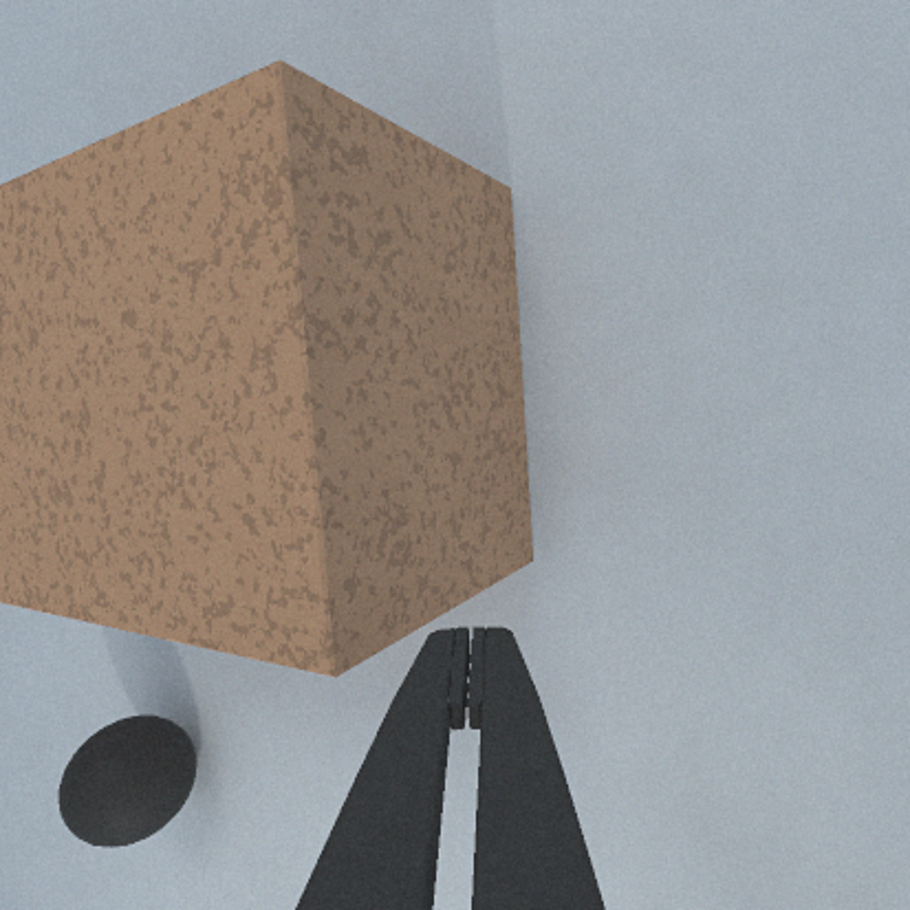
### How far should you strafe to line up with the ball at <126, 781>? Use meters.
0.168 m to the left

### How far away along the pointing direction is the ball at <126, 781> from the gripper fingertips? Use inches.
Approx. 4.0 in

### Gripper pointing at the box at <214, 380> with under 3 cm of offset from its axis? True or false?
False

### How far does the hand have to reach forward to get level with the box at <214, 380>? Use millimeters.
Approx. 47 mm

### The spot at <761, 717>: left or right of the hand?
Right

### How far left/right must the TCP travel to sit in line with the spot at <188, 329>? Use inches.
2.6 in to the left

